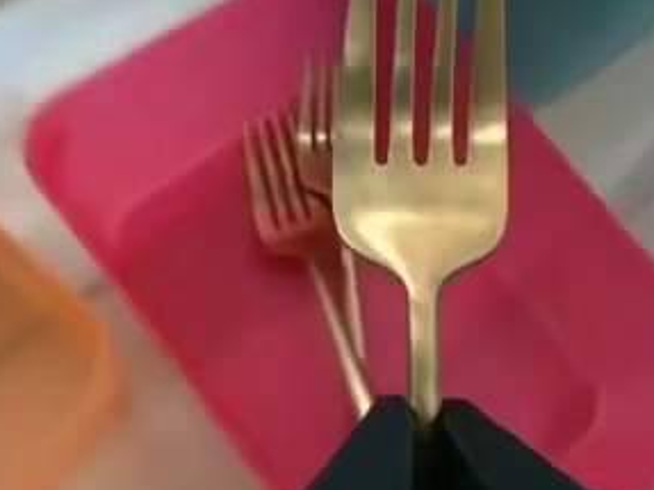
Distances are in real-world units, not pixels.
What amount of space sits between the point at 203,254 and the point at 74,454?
0.080 m

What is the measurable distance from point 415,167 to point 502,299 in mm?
166

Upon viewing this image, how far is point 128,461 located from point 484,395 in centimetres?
12.4

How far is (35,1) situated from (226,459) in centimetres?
18.9

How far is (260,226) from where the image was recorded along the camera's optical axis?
0.867 ft

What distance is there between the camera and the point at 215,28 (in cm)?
23.7

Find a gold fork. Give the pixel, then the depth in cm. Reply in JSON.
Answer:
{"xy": [420, 217], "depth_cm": 11.2}

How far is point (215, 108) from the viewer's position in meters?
0.270

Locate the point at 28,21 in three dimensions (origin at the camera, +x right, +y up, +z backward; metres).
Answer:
(-0.113, 0.084, -0.291)

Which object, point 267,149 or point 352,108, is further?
point 267,149

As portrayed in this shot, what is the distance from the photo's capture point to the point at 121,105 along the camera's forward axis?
23.3 centimetres

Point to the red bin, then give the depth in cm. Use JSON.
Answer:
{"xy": [625, 397], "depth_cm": 23.5}

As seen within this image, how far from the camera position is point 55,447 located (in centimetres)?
24.0

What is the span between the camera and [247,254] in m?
0.266

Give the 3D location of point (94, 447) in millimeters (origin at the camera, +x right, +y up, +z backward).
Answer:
(-76, -67, -242)

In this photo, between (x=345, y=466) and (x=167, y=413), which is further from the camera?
(x=167, y=413)

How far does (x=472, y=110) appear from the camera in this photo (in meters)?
0.114

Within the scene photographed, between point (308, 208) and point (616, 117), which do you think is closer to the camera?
point (308, 208)

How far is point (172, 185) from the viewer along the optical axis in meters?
0.273
